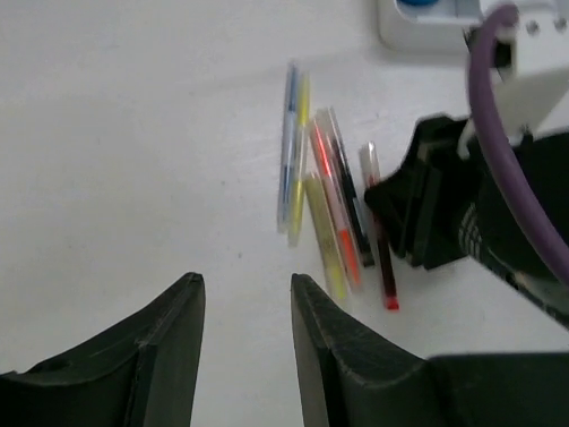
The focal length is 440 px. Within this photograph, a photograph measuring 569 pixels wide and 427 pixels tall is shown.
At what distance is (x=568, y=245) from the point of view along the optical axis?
14.9 centimetres

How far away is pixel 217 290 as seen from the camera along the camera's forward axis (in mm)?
344

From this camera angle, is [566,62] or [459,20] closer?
[566,62]

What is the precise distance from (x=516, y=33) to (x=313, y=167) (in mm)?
189

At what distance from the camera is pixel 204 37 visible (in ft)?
1.29

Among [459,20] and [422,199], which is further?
[459,20]

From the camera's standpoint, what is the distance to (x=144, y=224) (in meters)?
0.35

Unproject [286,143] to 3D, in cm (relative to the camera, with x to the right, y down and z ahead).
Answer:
(0.2, -5.8, 37.3)

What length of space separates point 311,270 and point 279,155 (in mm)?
99

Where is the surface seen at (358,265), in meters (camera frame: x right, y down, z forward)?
(0.059, 0.042, 0.360)

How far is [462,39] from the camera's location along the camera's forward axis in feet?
1.29

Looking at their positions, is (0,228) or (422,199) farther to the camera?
(0,228)

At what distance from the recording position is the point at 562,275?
0.471ft

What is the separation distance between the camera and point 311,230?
1.190 ft

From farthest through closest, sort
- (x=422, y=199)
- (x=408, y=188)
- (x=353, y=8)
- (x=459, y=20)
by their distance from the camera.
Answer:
(x=353, y=8)
(x=459, y=20)
(x=408, y=188)
(x=422, y=199)

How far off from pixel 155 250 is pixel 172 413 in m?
0.26

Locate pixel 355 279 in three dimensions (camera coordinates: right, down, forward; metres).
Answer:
(0.057, 0.053, 0.356)

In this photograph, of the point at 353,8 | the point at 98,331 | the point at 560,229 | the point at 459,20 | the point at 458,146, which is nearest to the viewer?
the point at 560,229

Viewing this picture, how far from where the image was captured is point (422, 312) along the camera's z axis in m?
0.36

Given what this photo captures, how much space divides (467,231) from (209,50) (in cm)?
26.6

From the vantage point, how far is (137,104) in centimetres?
37.2

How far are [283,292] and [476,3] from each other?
30.0 cm

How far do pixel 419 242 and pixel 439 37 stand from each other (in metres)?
0.21
